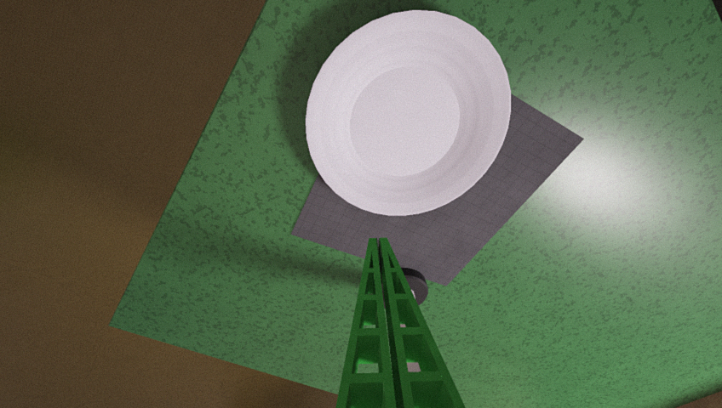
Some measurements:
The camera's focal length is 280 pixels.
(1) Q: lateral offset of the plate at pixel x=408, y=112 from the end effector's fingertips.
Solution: Looks like 5.1 cm to the right.
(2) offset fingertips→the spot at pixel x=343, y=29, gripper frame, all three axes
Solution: To get to the spot at pixel x=343, y=29: 2.0 cm to the left, 9.0 cm up and 22.5 cm forward.
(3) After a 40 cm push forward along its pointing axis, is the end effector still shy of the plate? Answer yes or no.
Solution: no
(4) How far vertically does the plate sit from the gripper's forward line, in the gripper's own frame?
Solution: Moving 0.9 cm up aligns it.
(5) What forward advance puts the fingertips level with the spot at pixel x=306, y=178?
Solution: 22.6 cm ahead.
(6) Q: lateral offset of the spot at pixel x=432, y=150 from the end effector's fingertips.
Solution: About 8.5 cm to the right.
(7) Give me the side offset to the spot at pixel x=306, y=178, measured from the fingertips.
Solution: From here, 7.5 cm to the left.
